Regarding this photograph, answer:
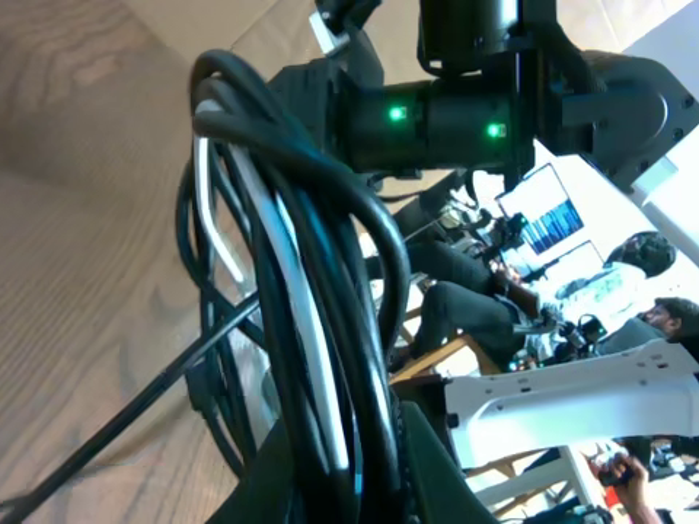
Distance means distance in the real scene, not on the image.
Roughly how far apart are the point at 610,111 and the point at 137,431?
14.66 inches

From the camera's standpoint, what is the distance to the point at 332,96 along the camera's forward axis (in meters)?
0.29

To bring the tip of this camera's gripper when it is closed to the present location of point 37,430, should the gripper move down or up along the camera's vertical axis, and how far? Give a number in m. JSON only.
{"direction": "down", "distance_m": 0.072}

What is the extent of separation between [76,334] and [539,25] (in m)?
0.37

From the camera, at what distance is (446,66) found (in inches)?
10.39

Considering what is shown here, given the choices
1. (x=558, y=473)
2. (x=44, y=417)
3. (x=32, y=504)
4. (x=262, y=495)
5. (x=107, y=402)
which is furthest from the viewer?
(x=558, y=473)

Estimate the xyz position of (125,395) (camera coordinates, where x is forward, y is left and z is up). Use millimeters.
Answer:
(361, 170, -101)

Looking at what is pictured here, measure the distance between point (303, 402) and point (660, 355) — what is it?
1.290 ft

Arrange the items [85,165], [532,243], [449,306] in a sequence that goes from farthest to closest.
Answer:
1. [532,243]
2. [449,306]
3. [85,165]

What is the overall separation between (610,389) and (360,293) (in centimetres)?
35.2

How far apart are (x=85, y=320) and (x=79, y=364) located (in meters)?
0.04

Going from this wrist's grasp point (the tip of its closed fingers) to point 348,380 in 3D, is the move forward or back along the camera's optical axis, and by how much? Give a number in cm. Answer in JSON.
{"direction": "back", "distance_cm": 2.7}

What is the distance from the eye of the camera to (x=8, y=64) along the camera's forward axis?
1.485 ft

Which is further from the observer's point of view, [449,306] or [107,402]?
[449,306]

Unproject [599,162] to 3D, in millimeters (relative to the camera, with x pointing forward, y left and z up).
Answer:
(253, -135, 54)

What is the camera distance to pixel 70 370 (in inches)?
13.23

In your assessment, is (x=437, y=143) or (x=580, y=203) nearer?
(x=437, y=143)

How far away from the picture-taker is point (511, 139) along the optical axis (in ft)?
0.86

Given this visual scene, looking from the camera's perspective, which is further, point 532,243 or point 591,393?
point 532,243

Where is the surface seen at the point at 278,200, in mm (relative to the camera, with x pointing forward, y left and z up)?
(69, 10, 9)

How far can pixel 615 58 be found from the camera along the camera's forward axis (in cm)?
23.9

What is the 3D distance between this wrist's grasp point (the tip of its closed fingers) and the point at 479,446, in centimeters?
30.8

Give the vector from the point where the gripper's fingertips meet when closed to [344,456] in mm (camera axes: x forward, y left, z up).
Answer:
(-26, 1, 5)

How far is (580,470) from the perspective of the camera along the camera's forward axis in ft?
4.34

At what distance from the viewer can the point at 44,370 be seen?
0.32 meters

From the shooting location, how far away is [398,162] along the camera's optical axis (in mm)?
294

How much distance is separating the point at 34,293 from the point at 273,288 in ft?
1.16
